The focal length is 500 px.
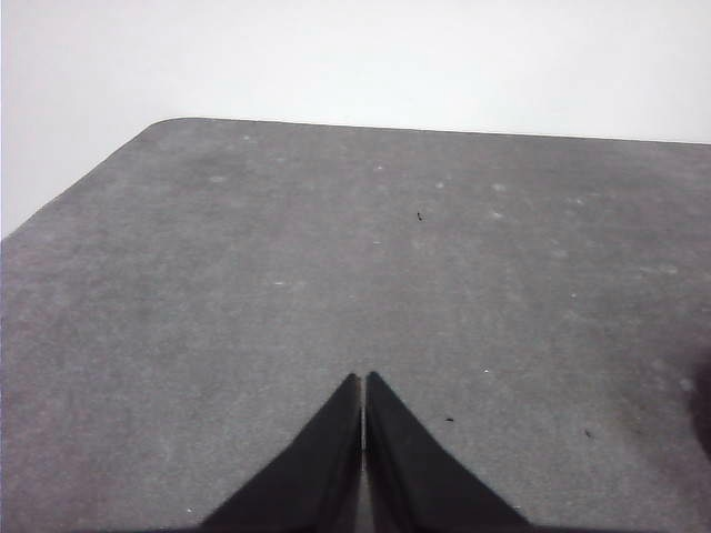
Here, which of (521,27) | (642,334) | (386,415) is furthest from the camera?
(521,27)

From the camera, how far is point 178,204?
1.572 feet

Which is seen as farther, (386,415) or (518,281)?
(518,281)

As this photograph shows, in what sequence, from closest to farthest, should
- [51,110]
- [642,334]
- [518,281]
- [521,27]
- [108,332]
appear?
[108,332] < [642,334] < [518,281] < [521,27] < [51,110]

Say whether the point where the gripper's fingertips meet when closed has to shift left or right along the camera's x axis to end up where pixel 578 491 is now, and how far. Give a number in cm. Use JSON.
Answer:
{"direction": "right", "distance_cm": 10.0}

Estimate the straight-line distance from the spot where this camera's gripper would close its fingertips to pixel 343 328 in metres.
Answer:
0.213

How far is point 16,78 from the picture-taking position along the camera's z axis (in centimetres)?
66.6

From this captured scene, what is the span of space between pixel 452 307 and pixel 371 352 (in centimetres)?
7.9

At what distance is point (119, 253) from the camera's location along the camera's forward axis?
1.319 ft

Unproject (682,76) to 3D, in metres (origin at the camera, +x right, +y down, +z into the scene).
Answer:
(0.428, -0.257, 0.679)

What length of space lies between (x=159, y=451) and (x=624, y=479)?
0.227 meters

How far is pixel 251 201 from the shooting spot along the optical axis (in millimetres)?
494

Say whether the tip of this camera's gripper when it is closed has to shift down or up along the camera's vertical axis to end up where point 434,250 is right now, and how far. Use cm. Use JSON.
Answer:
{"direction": "up", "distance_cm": 4.4}

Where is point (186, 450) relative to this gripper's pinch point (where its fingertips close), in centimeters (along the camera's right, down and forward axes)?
(-8.8, 6.0, 12.6)

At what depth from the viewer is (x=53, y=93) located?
2.229ft

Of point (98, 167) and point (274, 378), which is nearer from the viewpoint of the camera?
point (274, 378)

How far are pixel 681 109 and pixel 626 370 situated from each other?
0.556m

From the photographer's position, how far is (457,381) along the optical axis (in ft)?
0.980

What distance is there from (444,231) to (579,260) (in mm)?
116

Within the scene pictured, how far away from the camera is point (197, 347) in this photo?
1.027 ft

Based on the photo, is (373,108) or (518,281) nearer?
(518,281)

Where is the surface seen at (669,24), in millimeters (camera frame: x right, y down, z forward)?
(390, -310, 645)

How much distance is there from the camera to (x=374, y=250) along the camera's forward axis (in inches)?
16.73

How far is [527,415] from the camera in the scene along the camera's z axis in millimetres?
279

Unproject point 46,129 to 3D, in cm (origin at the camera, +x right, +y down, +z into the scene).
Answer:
(-44.1, -19.1, 70.3)

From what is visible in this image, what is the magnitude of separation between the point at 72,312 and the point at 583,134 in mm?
672

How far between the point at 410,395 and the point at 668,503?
0.132 meters
